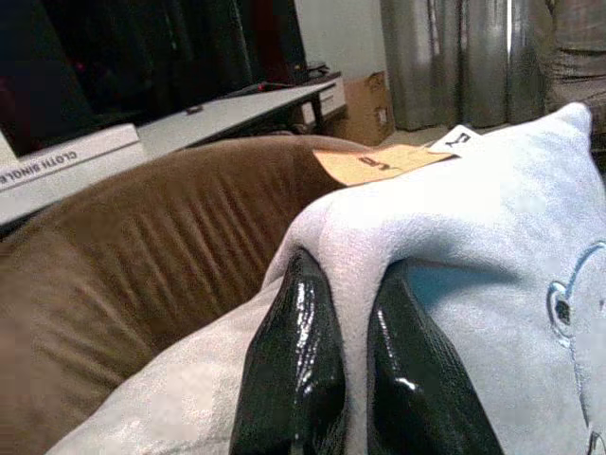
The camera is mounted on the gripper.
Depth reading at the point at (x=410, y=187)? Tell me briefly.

Roughly 109 millimeters from the viewpoint.

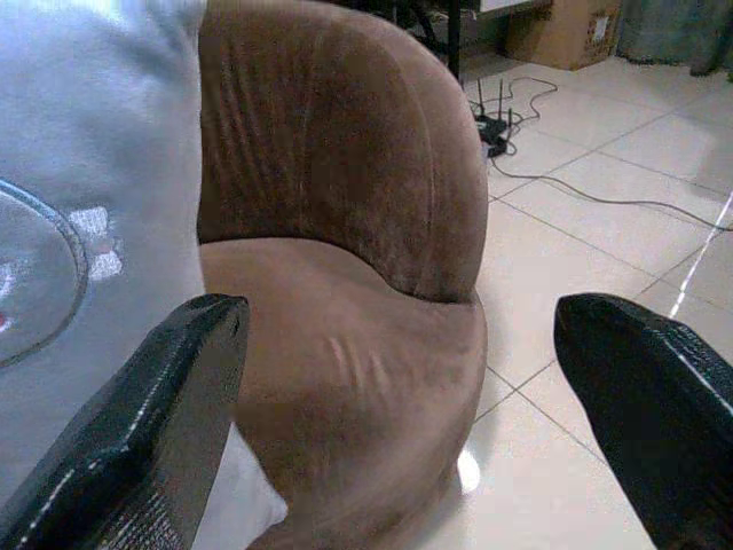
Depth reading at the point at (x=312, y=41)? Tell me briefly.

Roughly 685 millimeters from the viewpoint.

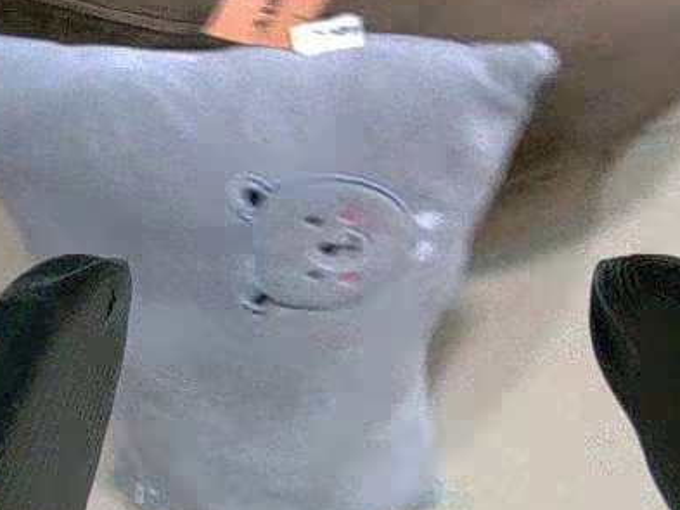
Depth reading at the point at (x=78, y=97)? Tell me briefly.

Roughly 289 millimeters from the viewpoint.

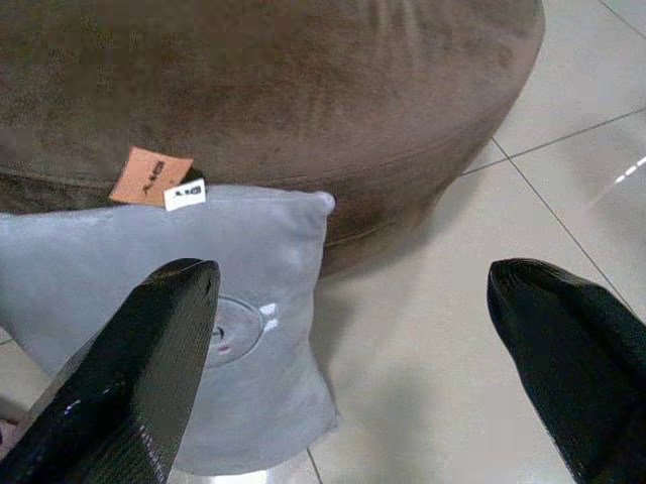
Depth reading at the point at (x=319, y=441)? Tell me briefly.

Roughly 532 millimeters from the viewpoint.

